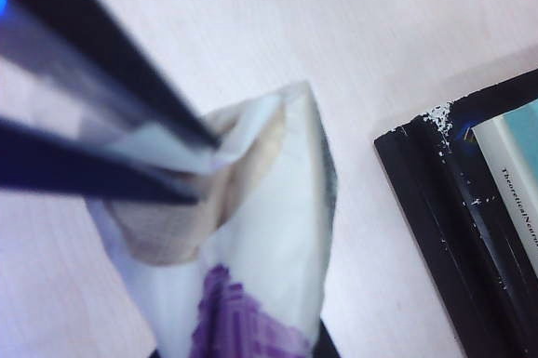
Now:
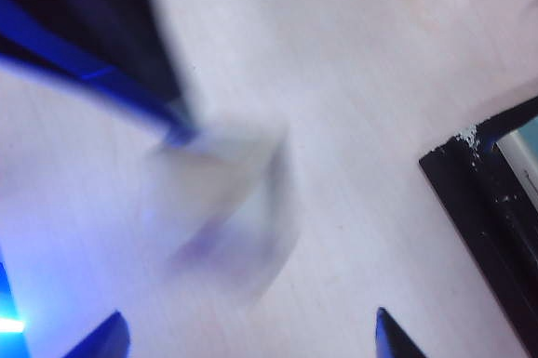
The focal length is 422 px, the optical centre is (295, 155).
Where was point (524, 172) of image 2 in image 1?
[503, 170]
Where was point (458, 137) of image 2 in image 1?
[426, 117]
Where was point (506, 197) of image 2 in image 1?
[476, 199]
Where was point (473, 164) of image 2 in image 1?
[440, 153]
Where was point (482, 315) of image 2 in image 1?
[429, 336]
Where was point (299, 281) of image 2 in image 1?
hidden
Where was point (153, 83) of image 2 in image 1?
moved
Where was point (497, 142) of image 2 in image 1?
[473, 128]
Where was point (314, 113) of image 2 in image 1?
[248, 69]
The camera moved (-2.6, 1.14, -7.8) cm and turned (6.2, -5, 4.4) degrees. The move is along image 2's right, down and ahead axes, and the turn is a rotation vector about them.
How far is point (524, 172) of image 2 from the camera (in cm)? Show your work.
Same point in image 1: (503, 170)
Lens distortion: small
Without the rotation = (503, 170) rotated by (-6.2, 5, -4.4) degrees = (555, 199)
Parallax in x = 555 - 524 = 31 px
Pixels from centre = 555 - 295 = 260 px
Depth = (focal length × move right - pixels from centre × move ahead) / parallax = (422 × (-2.6) - 260 × (-7.8)) / 31 = (-1097.2 - (-2028)) / 31 = 930.8 / 31 = 30.0 cm
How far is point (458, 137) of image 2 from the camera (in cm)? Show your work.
Same point in image 1: (426, 117)
Lens distortion: small
Without the rotation = (426, 117) rotated by (-6.2, 5, -4.4) degrees = (465, 151)
Parallax in y = 151 - 137 = 14 px
Pixels from centre = 151 - 155 = -4 px
Depth = (focal length × move down - pixels from centre × move ahead) / parallax = (422 × 1.14 - (-4) × (-7.8)) / 14 = (481.08 - 31.2) / 14 = 449.88 / 14 = 32.1 cm
